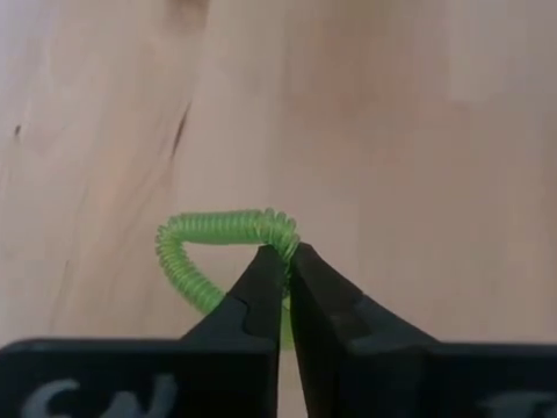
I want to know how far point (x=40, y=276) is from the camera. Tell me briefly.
Roughly 17 cm from the viewpoint.

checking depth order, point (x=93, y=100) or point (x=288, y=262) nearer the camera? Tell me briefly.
Point (x=288, y=262), by the look of it.

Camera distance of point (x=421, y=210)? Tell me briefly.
I'd estimate 20 cm.

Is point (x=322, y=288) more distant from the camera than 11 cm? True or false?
false

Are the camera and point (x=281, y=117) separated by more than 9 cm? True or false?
true

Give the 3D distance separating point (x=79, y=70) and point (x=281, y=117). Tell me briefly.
Best guess: 12 cm.

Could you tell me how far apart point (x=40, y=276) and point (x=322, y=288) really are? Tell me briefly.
I'd say 16 cm.

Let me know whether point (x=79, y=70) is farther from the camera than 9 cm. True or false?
true

